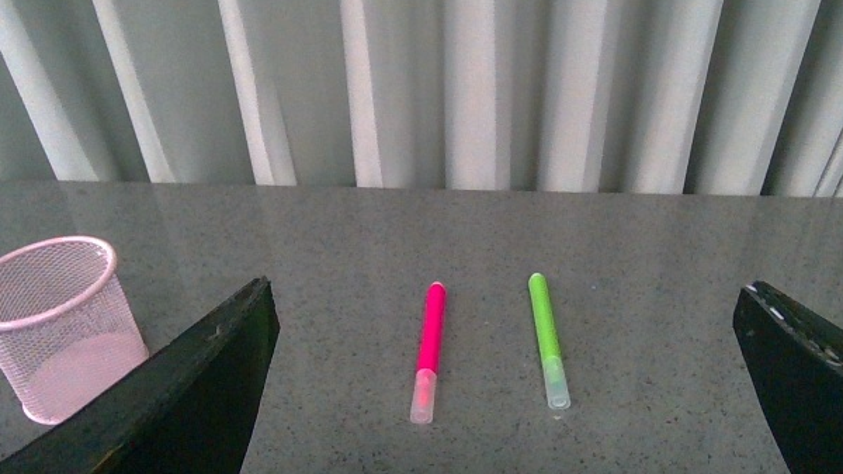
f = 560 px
To be level with the pink pen at [427, 349], the gripper must still advance 0.225 meters.
To be level with the pink cup at [63, 327], the gripper must still advance 0.168 meters.
Before approaching the pink cup at [63, 327], the arm must first move 0.243 meters to the left and 0.181 meters down.
Aiming the end effector at the pink pen at [427, 349] requires, in the camera image, a move down.
Compared with the fingertips, the pink pen at [427, 349] sits off to the side by 0.026 meters to the left.
